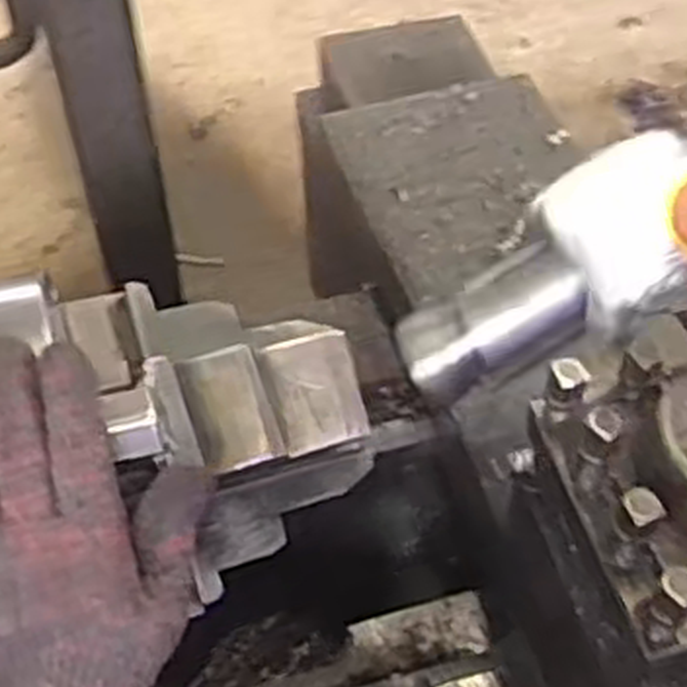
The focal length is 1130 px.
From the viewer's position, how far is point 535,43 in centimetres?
238.6

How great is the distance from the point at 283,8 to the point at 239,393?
6.801 feet

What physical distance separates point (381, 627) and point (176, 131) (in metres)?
1.75

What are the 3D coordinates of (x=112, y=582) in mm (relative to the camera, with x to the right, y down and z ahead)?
(-98, 102, 487)

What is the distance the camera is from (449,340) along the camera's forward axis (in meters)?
0.65

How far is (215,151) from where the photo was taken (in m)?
2.31

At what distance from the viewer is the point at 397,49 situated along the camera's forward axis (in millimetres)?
966

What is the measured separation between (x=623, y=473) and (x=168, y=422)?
0.22 m

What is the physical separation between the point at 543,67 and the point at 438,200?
5.351ft

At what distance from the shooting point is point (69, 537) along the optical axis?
487 mm

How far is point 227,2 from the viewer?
2494 mm

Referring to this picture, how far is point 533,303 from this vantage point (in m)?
0.63

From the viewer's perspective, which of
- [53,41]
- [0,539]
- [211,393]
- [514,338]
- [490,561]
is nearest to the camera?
[0,539]

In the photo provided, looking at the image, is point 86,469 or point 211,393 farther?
point 211,393

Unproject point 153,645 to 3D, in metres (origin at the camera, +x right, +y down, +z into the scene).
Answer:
(-0.084, 0.133, 0.501)

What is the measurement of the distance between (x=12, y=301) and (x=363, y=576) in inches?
23.28

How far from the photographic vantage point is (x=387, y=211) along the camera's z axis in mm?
820

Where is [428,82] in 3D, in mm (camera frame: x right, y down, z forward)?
(70, -212, 933)

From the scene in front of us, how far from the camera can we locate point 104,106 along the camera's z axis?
3.612 ft

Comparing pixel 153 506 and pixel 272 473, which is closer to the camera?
pixel 153 506

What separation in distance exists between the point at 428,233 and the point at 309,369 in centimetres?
24.2

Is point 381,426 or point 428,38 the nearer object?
point 381,426

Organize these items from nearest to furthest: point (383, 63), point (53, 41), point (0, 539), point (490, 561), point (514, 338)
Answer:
point (0, 539)
point (514, 338)
point (490, 561)
point (383, 63)
point (53, 41)
